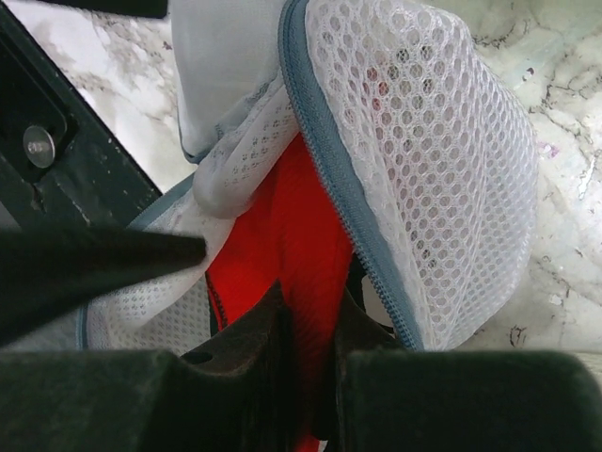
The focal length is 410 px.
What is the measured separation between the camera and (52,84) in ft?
0.954

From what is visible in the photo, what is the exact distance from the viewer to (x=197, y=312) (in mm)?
192

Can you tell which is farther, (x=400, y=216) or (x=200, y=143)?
(x=200, y=143)

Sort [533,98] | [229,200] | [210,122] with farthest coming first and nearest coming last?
1. [533,98]
2. [210,122]
3. [229,200]

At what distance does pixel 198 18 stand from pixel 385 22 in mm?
89

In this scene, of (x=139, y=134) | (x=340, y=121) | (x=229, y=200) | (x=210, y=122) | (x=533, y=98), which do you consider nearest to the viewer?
(x=340, y=121)

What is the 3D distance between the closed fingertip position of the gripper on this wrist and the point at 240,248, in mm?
29

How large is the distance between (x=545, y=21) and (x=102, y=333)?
23.3 centimetres

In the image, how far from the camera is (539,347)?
0.209m

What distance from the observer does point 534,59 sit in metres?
0.178

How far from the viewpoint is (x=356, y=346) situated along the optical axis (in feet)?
0.261

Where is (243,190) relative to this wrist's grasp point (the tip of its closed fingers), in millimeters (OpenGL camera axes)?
(-21, 30, 23)

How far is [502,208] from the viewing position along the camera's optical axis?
12.6 cm

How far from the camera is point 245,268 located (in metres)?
0.156

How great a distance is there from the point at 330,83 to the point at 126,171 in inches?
9.57

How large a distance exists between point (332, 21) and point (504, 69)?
0.139m

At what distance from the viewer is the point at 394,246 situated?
0.082m

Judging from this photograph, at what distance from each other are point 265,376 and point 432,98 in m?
0.065

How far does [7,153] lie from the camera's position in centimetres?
32.2

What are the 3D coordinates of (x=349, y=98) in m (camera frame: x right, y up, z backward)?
(0.010, 0.026, -0.082)

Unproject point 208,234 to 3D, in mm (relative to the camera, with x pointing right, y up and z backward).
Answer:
(-34, -3, -151)

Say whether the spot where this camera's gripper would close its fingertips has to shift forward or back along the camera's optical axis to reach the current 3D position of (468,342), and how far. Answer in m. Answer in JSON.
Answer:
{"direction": "forward", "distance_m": 0.074}

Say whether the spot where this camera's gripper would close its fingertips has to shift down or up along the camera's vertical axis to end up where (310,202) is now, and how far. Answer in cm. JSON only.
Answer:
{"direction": "up", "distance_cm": 2.5}

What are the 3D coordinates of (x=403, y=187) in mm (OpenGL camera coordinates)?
(23, 8, -88)

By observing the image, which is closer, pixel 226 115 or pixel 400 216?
pixel 400 216

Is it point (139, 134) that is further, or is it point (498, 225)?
point (139, 134)
